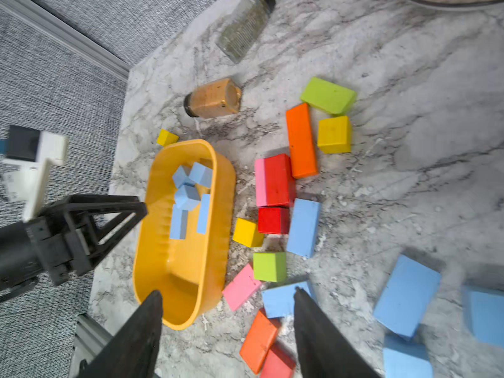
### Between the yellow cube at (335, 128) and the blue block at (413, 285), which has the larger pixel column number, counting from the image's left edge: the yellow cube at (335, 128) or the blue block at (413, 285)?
the blue block

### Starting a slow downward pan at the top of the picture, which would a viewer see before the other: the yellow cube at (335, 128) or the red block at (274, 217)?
the yellow cube

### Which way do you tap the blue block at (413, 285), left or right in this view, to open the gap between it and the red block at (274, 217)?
right

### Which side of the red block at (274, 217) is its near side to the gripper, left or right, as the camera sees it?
left

